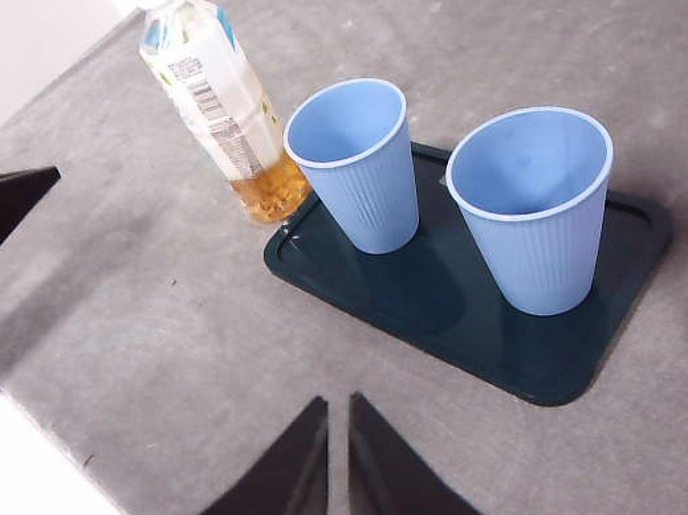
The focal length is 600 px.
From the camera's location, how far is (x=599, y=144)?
12.25 inches

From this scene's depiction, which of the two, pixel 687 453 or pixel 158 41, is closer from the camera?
pixel 687 453

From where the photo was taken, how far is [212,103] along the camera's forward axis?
1.399 ft

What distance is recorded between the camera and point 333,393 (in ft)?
1.30

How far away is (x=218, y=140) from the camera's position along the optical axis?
451mm

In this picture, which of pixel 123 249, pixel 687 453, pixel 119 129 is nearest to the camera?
pixel 687 453

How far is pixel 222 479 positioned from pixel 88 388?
6.16 inches

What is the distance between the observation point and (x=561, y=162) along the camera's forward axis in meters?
0.35

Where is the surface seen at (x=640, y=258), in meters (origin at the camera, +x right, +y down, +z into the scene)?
(0.184, 0.001, 0.375)

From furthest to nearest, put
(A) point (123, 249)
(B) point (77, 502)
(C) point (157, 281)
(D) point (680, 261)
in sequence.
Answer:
(A) point (123, 249) > (C) point (157, 281) > (B) point (77, 502) > (D) point (680, 261)

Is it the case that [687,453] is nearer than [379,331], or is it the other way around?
[687,453]

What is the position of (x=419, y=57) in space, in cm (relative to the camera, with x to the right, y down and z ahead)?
(7.4, -19.7, 59.5)

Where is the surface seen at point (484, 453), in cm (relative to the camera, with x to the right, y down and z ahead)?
(8.0, 11.2, 34.0)

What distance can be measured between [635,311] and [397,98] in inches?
7.81

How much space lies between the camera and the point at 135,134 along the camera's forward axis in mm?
688

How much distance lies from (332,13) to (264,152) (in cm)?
31.3

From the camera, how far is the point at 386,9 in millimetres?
671

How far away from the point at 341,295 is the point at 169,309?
0.16 metres

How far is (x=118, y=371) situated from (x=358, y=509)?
0.41m

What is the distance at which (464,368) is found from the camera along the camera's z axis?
1.219 ft

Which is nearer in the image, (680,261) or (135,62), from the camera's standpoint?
(680,261)

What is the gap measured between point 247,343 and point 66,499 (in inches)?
6.46

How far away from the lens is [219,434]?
405 millimetres
